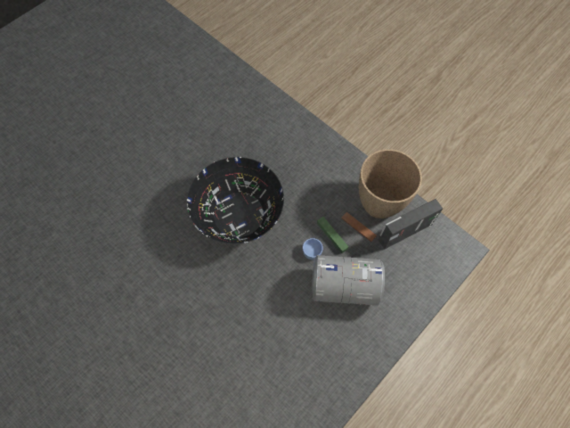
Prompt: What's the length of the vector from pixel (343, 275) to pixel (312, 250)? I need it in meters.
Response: 0.106 m

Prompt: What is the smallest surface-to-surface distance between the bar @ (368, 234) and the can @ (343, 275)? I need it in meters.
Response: 0.054 m

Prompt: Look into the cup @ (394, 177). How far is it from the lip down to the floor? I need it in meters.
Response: 0.101 m

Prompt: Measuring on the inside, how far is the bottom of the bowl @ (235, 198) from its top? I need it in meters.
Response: 0.062 m

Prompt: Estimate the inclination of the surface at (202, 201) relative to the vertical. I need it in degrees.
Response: 32°

